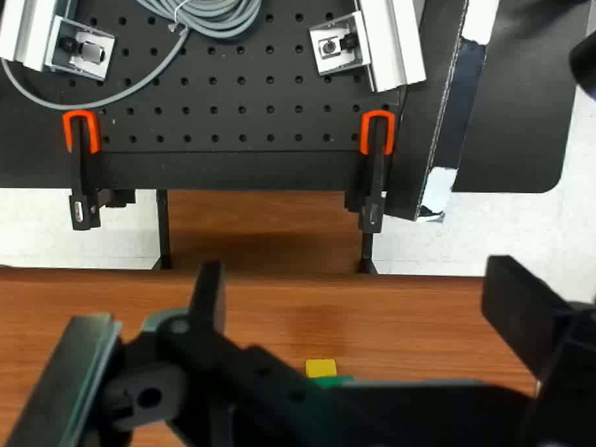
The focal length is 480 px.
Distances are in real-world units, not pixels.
The point at (523, 327) and the point at (488, 290) are 0.9 inches apart.
From the lens, the point at (428, 415) is about 3.5 inches away.
Along the optical axis, the point at (89, 108) is offset behind the point at (523, 327) by 11.1 inches.
From where the picture was taken, the point at (402, 38) is about 15.0 inches away.
From the lens, the point at (488, 290) is about 6.3 inches away.
